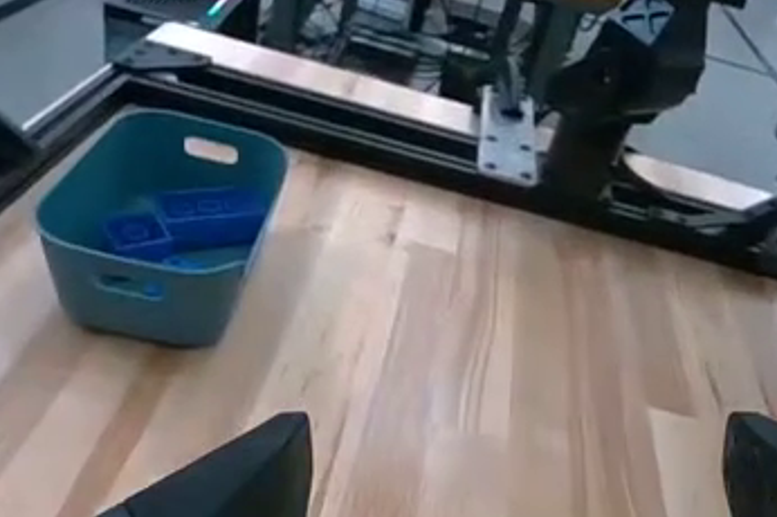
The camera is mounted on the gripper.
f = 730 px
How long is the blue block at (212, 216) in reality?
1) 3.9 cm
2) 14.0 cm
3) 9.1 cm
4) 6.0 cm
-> 4
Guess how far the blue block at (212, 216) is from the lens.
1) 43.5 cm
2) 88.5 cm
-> 1
